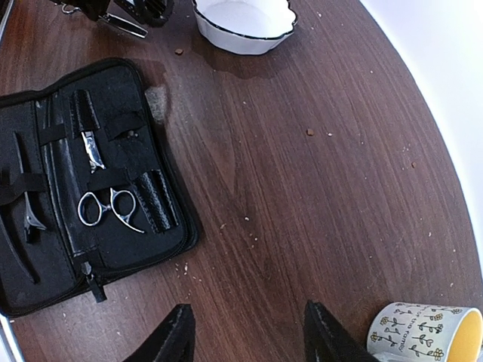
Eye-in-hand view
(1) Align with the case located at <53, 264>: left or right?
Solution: The answer is left.
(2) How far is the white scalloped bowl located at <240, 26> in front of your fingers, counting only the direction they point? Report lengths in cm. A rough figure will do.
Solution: Close to 30 centimeters.
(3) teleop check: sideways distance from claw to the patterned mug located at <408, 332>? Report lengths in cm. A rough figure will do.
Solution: Maybe 16 centimeters to the right.
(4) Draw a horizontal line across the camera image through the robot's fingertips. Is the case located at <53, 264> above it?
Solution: Yes.
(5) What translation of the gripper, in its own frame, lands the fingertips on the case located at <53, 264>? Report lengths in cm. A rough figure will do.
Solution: The TCP reaches the case located at <53, 264> after a tool-frame translation of 17 centimeters to the left, 5 centimeters down and 7 centimeters forward.
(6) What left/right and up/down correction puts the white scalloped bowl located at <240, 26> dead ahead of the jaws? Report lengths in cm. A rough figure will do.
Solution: It needs 1 centimeter to the left and 16 centimeters up.
